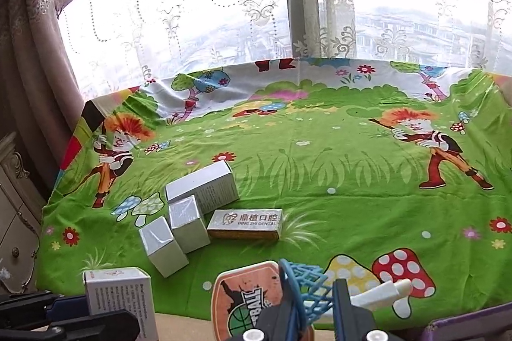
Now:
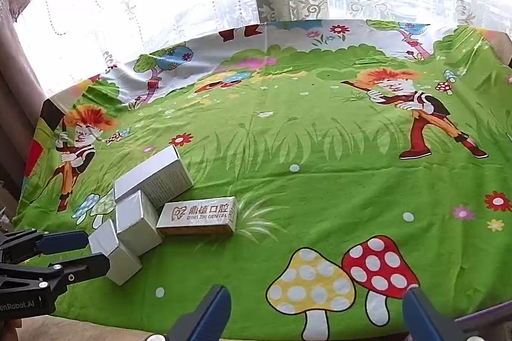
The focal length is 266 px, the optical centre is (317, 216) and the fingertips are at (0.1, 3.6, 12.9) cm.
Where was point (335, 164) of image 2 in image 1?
[366, 190]
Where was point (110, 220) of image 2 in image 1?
[162, 218]
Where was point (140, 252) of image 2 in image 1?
[188, 250]
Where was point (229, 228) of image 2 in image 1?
[277, 235]
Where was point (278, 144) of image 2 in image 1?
[316, 170]
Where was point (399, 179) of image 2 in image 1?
[419, 205]
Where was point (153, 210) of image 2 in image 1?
[202, 215]
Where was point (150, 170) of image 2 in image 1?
[203, 179]
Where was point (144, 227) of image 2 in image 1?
[198, 227]
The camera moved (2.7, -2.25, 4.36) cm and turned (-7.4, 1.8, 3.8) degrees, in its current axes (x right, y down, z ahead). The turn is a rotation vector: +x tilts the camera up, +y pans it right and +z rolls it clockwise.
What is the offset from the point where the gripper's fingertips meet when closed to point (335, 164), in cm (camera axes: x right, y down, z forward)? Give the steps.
In image 1: (366, 190)
Lens distortion: small
Corrected for the turn = (366, 190) rotated by (7.4, -1.8, -3.8) degrees = (355, 152)
Shift in x = 355 - 335 = 20 px
Pixels from centre = 355 - 317 = 38 px
Depth = (focal length × move right - pixels from centre × move ahead) / shift = (266 × 2.7 - 38 × 4.36) / 20 = (718.2 - 165.68) / 20 = 552.52 / 20 = 27.6 cm
Right of the camera = (x - centre x) × depth / focal length = (335 - 317) × 27.6 / 266 = 1.9 cm
Down from the camera = (y - centre y) × depth / focal length = (164 - 216) × 27.6 / 266 = -5.4 cm
Offset = (right, down, depth) - fingertips = (1.9, -5.4, 27.6) - (0.1, 3.6, 12.9) = (1.8, -9.0, 14.7) cm
If I closed now, would that point be between the fingertips? no
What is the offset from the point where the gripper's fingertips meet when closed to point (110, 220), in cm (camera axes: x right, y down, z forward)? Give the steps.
In image 1: (162, 218)
Lens distortion: too large to triangulate
Estimated depth ≈ 19.5 cm
Right of the camera ≈ -19.5 cm
Down from the camera ≈ 0.5 cm
Offset = (right, down, depth) - fingertips = (-19.5, 0.5, 19.5) - (0.1, 3.6, 12.9) = (-19.6, -3.1, 6.6) cm
If I closed now, would that point be between the fingertips? no
